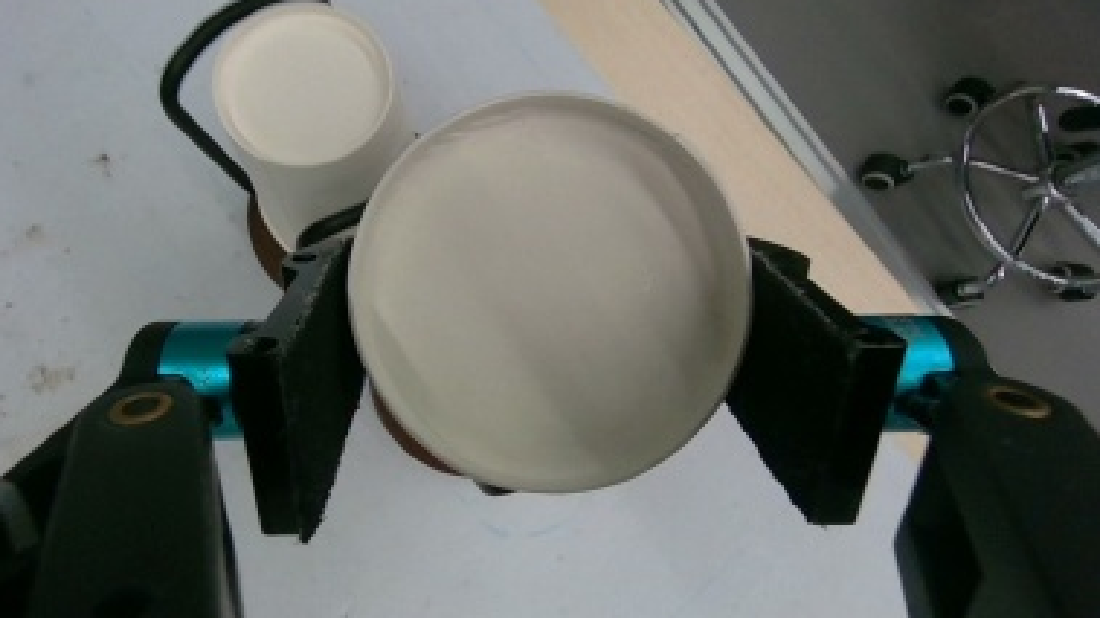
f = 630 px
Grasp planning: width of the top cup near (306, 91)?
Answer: 51 millimetres
